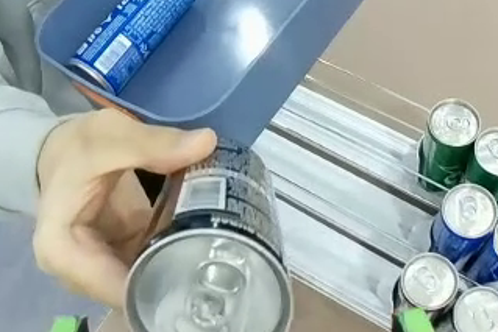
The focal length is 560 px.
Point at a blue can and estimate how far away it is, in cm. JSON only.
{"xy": [144, 16], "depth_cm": 48.7}
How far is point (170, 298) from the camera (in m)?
0.191
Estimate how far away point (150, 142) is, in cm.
26.9
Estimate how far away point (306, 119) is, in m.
0.699
